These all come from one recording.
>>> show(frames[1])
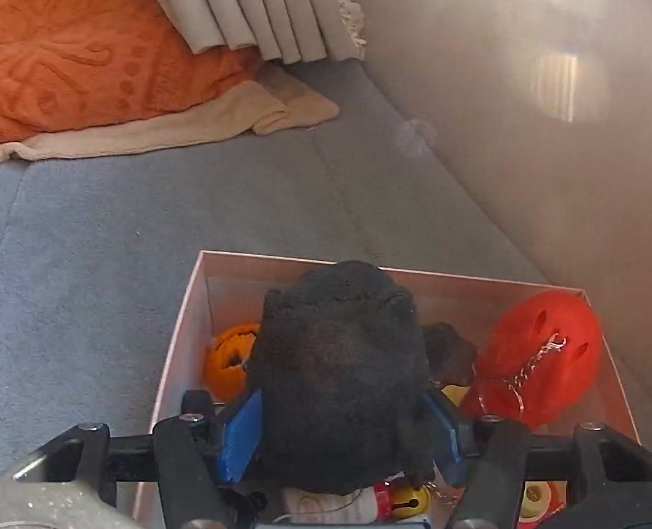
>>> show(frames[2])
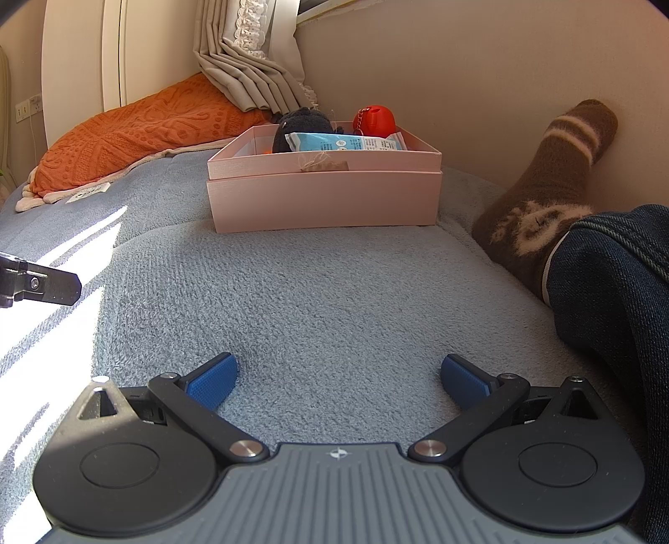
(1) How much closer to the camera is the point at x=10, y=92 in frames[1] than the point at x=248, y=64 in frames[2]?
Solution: 24.5 cm
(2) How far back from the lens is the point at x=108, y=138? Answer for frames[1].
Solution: 35.8 cm
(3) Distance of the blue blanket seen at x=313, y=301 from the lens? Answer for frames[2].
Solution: 18.4 cm
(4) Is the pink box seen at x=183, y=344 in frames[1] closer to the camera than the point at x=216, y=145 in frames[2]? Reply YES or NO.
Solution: YES
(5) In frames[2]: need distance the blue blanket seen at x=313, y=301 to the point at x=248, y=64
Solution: 66.7 cm
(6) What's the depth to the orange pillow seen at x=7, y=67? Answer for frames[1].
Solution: 32.8 cm
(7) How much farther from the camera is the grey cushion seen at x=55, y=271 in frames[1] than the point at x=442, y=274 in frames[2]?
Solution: 4.8 cm
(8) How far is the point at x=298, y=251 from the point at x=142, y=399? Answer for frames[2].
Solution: 17.1 cm
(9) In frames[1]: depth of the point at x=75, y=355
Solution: 22.1 cm
